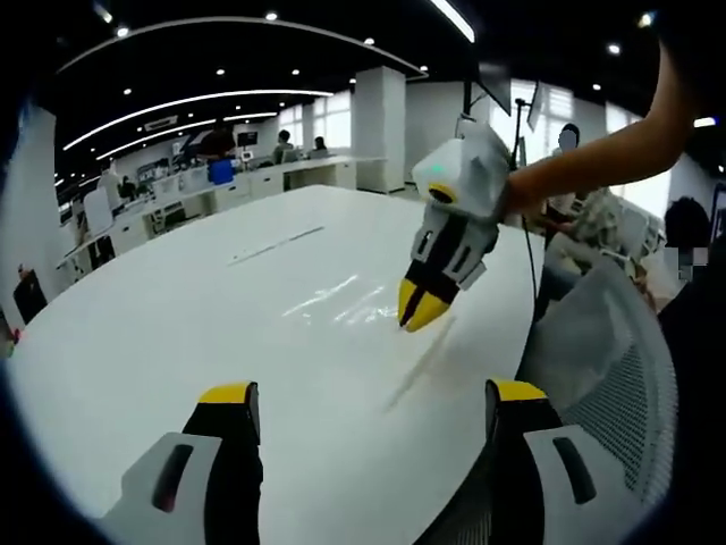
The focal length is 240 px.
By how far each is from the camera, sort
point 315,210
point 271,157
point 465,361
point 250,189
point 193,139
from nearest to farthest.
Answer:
point 465,361, point 315,210, point 250,189, point 271,157, point 193,139

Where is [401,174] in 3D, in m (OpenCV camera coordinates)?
(0.661, -2.081, 4.770)

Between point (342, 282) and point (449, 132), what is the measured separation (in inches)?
199.22

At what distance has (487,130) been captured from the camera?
0.152 meters

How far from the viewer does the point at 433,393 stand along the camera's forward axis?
9.36 inches

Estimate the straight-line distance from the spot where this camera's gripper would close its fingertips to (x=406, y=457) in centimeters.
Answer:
13.7

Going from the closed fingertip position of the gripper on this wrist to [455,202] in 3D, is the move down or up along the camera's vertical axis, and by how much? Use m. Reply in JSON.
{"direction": "up", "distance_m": 0.108}

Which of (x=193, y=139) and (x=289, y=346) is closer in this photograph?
(x=289, y=346)

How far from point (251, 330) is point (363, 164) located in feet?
15.634

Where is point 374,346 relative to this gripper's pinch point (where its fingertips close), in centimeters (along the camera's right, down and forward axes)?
(0.9, 4.6, 17.8)

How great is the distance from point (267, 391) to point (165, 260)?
611 mm

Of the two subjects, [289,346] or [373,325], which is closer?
[289,346]

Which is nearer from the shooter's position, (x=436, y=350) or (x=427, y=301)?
(x=427, y=301)

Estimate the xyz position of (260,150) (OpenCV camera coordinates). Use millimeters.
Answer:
(-2957, -3303, 5417)

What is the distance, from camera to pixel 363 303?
380 mm

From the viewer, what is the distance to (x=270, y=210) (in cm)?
88.8

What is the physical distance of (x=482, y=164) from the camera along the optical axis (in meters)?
0.160

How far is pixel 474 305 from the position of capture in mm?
369

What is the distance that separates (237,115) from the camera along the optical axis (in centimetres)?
488.0

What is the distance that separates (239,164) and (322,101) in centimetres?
272.0

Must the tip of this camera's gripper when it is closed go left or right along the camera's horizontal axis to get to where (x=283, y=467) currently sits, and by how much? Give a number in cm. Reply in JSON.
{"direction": "left", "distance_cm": 7.9}

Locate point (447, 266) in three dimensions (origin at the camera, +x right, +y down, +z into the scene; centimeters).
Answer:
(7.6, -0.6, 22.6)

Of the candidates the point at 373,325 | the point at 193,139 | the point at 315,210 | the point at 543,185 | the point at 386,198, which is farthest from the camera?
the point at 193,139

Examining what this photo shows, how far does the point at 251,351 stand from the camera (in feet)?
0.941

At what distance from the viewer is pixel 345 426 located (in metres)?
0.206

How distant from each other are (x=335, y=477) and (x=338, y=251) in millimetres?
453

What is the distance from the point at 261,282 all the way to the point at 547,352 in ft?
1.626
